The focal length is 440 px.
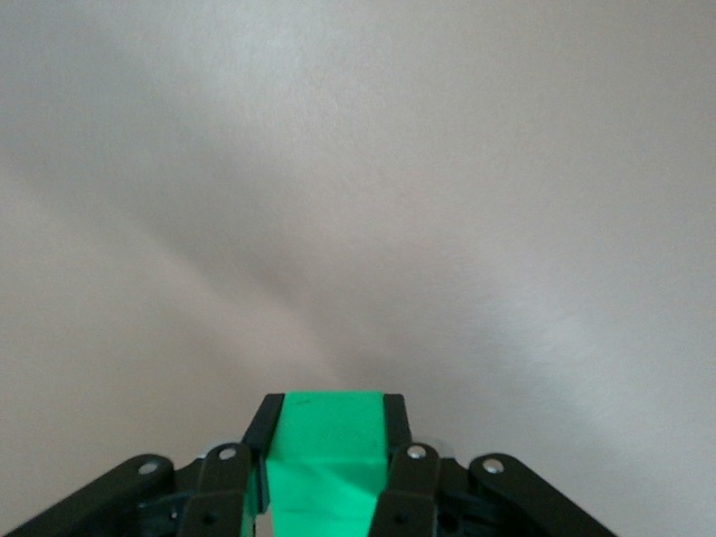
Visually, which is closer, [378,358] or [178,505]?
[178,505]

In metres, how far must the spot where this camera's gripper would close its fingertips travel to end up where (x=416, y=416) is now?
0.132

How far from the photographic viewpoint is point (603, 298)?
0.877 feet

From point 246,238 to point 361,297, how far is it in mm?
77

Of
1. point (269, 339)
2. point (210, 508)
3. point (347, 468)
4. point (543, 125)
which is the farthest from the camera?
point (269, 339)

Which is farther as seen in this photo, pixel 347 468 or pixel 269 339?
pixel 269 339

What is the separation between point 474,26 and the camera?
0.232 metres

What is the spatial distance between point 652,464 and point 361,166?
278mm

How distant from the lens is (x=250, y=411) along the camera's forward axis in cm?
28.2

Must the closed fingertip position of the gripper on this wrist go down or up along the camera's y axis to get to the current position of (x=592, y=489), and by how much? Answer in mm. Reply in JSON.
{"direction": "down", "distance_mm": 86}

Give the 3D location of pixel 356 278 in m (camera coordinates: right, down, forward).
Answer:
(-0.003, 0.003, 0.262)

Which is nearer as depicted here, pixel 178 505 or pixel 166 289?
pixel 178 505

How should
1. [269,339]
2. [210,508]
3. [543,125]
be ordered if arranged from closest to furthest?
[210,508], [543,125], [269,339]

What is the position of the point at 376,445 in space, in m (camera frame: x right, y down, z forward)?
(0.004, 0.050, 0.126)

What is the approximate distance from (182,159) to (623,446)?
33.6cm

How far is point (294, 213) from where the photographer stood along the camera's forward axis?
25.4cm

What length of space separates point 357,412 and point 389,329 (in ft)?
0.428

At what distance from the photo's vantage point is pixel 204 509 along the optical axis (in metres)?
0.088

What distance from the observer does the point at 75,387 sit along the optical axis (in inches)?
10.94

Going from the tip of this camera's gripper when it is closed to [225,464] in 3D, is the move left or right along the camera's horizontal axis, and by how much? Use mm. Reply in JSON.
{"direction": "left", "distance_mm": 25}

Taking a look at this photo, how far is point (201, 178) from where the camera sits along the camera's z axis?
25.1 cm

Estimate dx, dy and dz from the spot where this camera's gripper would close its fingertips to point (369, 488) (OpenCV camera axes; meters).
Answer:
(0.013, 0.000, -0.040)

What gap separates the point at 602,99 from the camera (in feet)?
0.783

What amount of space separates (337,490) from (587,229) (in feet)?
0.698

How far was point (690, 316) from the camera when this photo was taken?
264mm

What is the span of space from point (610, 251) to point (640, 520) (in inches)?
7.63

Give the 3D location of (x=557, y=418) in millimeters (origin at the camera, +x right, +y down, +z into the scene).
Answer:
(130, 96, 285)
